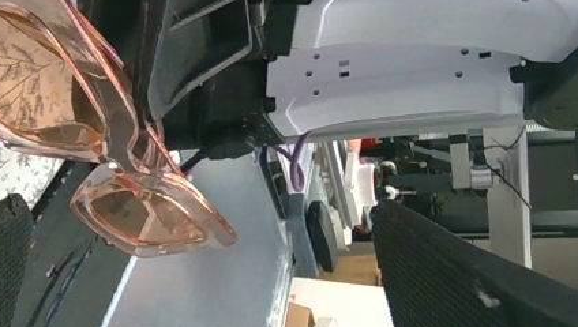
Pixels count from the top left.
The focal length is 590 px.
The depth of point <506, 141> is 1.155 meters.
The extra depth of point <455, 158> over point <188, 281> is 0.542 meters.
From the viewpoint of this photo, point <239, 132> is 0.503 meters away.
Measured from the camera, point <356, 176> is 1.486 meters away.
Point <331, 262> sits 1.126 meters from the camera.
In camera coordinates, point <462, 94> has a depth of 0.460 meters.
